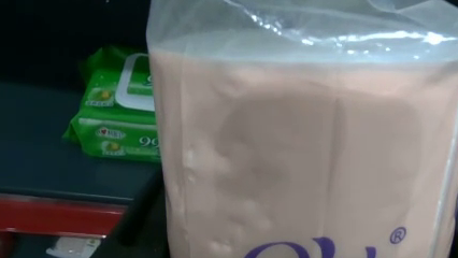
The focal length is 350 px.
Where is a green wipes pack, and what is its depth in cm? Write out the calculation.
Location: (113, 128)
Opposite edges: (111, 158), (122, 47)
Size in pixels = √((122 − 111)² + (158 − 47)²) = 112 px
Actual size ≈ 11.9 cm
Depth = focal length × actual size ÷ size in pixels = 350 × 11.9 ÷ 112 = 37.2 cm
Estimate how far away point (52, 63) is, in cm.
39.5
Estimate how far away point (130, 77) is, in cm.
35.3
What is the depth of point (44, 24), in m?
0.360
